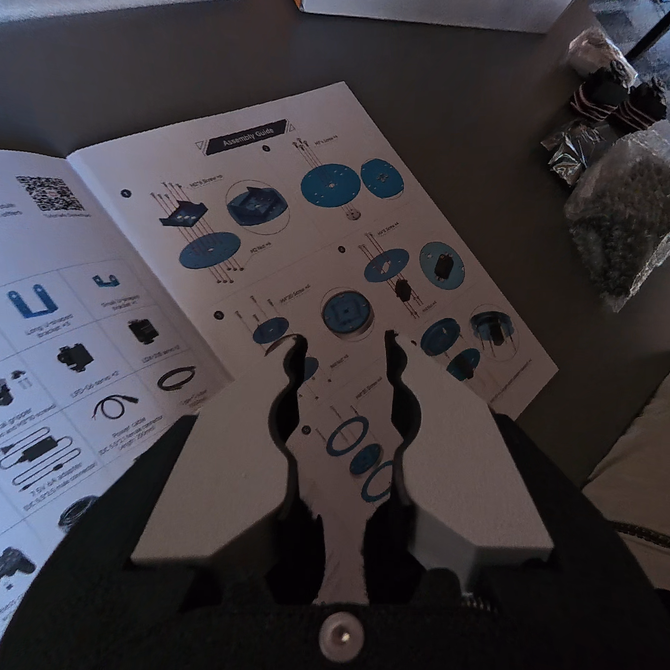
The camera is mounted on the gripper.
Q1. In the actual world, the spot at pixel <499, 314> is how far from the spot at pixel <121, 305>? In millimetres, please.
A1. 254

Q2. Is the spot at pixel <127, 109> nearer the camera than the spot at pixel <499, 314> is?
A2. Yes

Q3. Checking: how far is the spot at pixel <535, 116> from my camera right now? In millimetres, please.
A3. 405

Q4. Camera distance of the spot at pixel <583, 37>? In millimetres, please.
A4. 469

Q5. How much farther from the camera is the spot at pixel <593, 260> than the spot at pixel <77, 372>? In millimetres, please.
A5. 175

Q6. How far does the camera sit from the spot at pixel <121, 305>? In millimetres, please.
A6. 192

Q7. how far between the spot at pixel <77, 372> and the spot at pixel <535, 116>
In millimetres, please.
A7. 462

